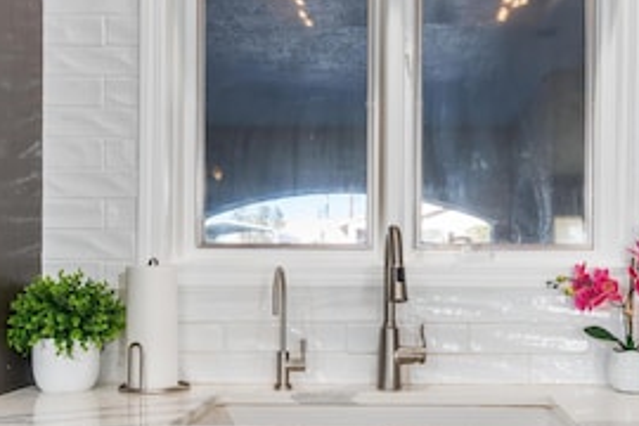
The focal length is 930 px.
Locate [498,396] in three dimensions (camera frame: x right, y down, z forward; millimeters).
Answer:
(417, 428, 2109)

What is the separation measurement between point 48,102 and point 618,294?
148 centimetres

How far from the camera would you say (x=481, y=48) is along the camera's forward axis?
2.37 meters

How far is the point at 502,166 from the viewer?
7.70ft

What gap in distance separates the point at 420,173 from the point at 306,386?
607 mm

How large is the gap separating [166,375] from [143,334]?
0.11 m

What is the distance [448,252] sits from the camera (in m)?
2.33

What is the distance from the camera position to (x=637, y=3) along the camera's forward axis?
2.24 metres

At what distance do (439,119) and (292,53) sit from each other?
1.37ft

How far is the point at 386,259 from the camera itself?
7.09 feet

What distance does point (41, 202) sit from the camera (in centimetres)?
238

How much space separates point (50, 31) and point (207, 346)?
2.87 feet

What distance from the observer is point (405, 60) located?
2356 mm

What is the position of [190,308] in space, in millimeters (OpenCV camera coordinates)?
(-318, 241, 2336)

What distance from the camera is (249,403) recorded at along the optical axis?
210 centimetres

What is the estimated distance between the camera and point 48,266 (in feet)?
7.82

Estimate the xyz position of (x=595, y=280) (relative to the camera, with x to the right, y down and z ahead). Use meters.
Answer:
(0.65, 0.16, 2.12)

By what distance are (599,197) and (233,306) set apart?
962 mm
